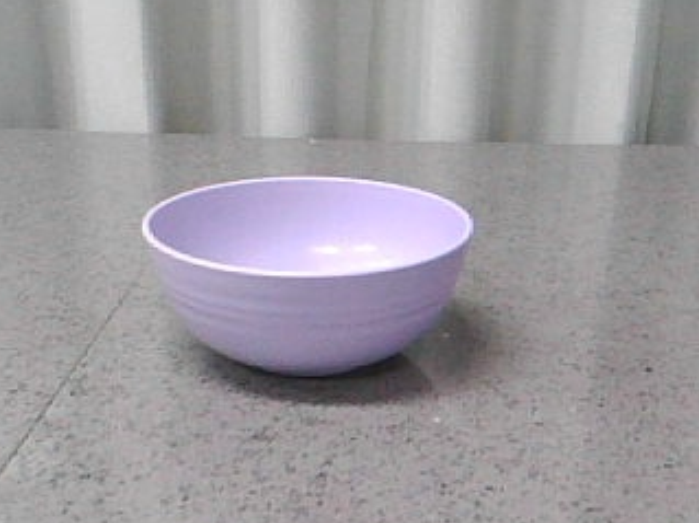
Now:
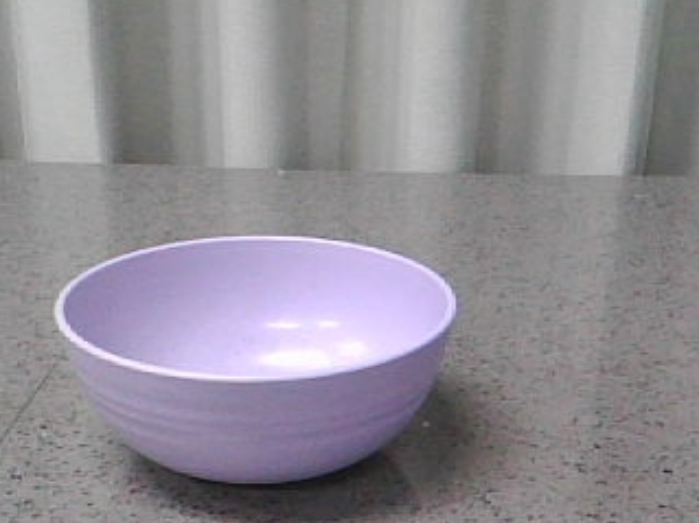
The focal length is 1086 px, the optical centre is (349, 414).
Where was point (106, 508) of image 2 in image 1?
[183, 392]
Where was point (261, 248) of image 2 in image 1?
[307, 186]
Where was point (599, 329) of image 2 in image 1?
[597, 265]
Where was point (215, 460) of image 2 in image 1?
[276, 347]
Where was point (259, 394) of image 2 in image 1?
[314, 288]
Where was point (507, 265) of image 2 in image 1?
[517, 216]
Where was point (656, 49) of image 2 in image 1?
[655, 28]
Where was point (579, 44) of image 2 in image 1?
[585, 24]
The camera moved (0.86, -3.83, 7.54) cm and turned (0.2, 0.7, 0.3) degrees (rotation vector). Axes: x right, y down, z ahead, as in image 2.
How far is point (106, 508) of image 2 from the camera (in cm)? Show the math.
Same point in image 1: (183, 392)
Lens distortion: small
Corrected for the turn = (183, 392) rotated by (-0.2, -0.7, -0.3) degrees = (169, 397)
Disparity in y = 397 - 508 = -111 px
Pixels from centre = 397 - 414 = -17 px
Depth = (focal length × move down - pixels from centre × move ahead) / disparity = (1086 × (-3.83) - (-17) × 7.54) / (-111) = (-4159.38 - (-128.18)) / (-111) = -4031.2 / (-111) = 36.3 cm
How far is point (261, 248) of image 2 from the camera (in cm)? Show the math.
Same point in image 1: (307, 186)
Lens distortion: small
Corrected for the turn = (307, 186) rotated by (-0.2, -0.7, -0.3) degrees = (293, 190)
Disparity in y = 190 - 248 = -58 px
Pixels from centre = 190 - 414 = -224 px
Depth = (focal length × move down - pixels from centre × move ahead) / disparity = (1086 × (-3.83) - (-224) × 7.54) / (-58) = (-4159.38 - (-1688.96)) / (-58) = -2470.42 / (-58) = 42.6 cm
